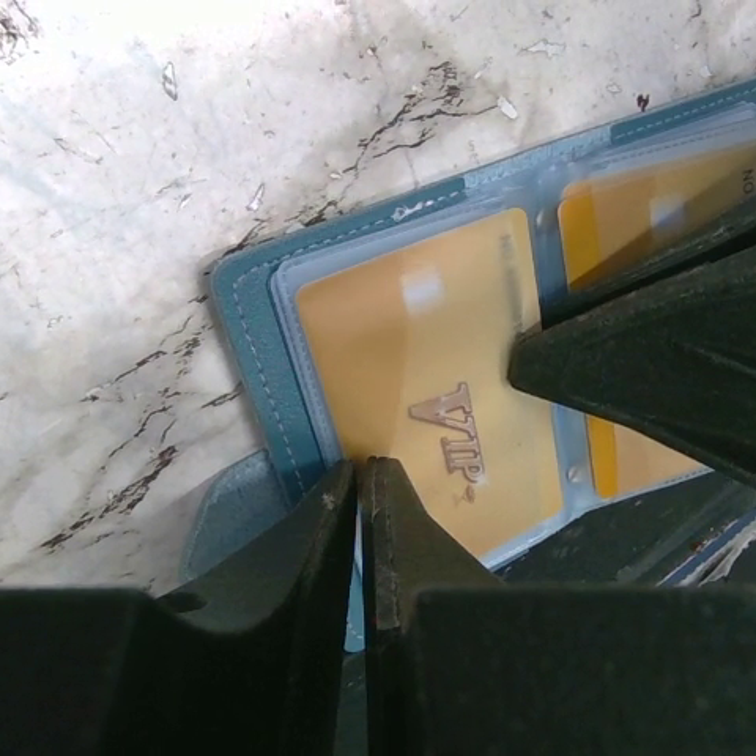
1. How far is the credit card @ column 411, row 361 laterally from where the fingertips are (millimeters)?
Probably 11 millimeters to the right.
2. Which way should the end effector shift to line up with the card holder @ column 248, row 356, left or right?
From what I can see, left.
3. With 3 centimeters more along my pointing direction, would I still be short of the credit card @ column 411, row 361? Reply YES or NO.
NO.
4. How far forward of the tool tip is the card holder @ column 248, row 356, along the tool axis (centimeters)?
0.8 centimeters forward.
